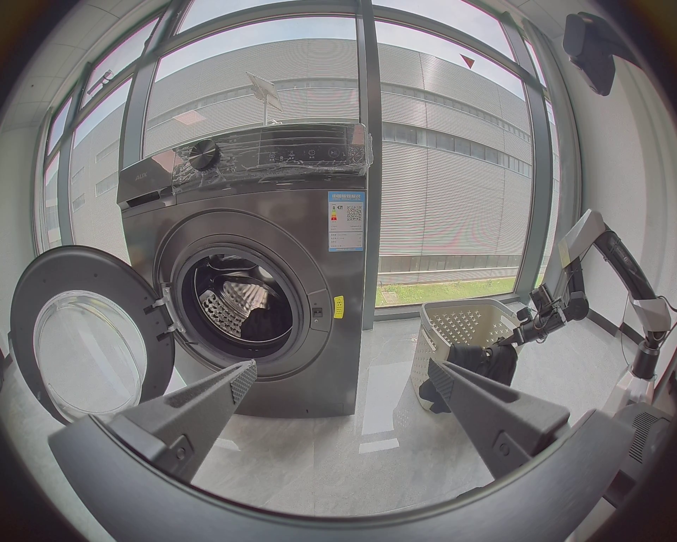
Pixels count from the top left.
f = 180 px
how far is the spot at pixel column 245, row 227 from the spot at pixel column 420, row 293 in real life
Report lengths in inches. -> 45 in.
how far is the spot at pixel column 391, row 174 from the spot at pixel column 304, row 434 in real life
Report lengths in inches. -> 47 in.
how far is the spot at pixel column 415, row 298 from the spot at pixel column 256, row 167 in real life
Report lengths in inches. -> 46 in.
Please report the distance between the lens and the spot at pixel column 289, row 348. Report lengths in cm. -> 42 cm.
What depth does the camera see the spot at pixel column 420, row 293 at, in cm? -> 116 cm.
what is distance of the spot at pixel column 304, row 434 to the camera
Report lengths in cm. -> 49 cm.
